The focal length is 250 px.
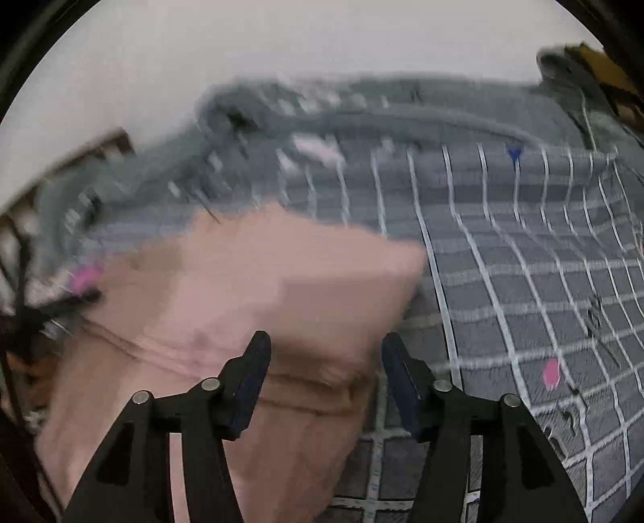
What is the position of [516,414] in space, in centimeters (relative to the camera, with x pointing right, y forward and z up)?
(5.9, 5.1, -4.4)

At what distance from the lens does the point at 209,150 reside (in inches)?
14.02

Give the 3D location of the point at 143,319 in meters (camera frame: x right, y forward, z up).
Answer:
(-0.162, 0.174, -0.040)

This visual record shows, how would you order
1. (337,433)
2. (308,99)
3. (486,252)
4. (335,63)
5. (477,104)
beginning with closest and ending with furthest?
(337,433), (486,252), (477,104), (308,99), (335,63)

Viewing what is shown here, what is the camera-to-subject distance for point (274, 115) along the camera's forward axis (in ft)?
1.053

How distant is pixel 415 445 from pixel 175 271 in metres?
0.274

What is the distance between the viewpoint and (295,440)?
0.104 metres

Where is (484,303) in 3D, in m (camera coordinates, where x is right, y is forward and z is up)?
(0.115, 0.154, -0.021)

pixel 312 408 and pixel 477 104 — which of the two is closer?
pixel 312 408

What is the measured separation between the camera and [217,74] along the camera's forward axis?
56.1 centimetres

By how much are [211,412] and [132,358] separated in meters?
0.164

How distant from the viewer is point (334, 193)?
0.301 metres

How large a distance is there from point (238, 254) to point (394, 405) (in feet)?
0.670

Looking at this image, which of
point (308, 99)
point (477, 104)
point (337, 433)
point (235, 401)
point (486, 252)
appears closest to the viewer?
point (235, 401)

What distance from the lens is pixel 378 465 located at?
0.301 ft

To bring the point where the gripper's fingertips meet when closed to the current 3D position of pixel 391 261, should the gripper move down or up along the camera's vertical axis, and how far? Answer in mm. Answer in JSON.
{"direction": "up", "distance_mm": 46}

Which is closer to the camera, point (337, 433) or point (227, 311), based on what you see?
point (337, 433)

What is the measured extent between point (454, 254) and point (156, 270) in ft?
1.069

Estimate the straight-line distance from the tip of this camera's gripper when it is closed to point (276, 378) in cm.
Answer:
3.8

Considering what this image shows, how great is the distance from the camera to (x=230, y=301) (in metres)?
0.183

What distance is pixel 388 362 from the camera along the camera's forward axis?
3.74 inches

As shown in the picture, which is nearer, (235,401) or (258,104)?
(235,401)

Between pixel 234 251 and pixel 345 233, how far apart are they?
118mm

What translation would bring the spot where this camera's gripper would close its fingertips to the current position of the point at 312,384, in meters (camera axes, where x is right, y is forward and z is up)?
(-0.009, -0.005, -0.022)

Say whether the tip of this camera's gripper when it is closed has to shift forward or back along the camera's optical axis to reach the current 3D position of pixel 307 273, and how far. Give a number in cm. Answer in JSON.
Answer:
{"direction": "forward", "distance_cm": 6.5}

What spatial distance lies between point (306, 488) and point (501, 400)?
0.299ft

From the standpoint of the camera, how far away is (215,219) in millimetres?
318
